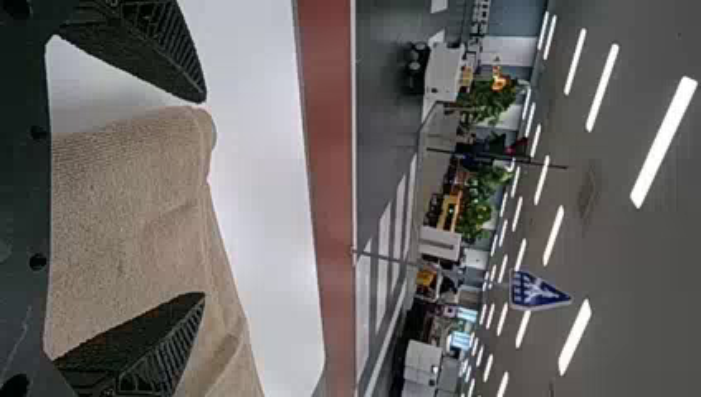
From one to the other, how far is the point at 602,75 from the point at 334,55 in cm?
488.1

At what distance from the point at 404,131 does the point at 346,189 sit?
2300 millimetres

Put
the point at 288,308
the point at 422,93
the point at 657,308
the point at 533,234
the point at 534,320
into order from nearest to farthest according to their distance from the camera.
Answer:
the point at 288,308 < the point at 657,308 < the point at 422,93 < the point at 534,320 < the point at 533,234

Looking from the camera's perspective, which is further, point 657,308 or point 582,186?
point 582,186

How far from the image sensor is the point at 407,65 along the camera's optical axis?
4.921 meters

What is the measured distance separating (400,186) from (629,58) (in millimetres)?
3380

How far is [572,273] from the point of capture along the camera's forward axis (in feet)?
16.804

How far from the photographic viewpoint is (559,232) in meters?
6.137

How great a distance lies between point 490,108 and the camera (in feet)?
27.172

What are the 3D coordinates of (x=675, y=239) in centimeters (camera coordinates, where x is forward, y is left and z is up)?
(290.5, -266.1, -34.5)

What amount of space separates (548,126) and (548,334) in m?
5.257

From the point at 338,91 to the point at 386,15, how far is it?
1459 millimetres

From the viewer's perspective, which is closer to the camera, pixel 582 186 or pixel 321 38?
pixel 321 38

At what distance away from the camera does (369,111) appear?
12.069 feet

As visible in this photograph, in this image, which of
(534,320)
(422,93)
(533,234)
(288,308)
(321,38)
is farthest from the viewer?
(533,234)

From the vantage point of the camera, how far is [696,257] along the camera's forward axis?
2.632 meters

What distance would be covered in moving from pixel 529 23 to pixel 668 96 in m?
10.496

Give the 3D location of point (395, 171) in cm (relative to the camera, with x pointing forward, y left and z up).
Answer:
(519.1, -65.4, 37.3)

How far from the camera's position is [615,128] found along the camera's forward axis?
454.8 cm

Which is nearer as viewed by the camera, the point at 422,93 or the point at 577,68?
the point at 422,93

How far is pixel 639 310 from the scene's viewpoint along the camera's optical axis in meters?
3.267

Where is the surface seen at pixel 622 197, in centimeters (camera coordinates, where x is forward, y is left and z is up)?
(401.2, -307.5, -0.7)

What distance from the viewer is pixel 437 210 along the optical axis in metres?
9.242
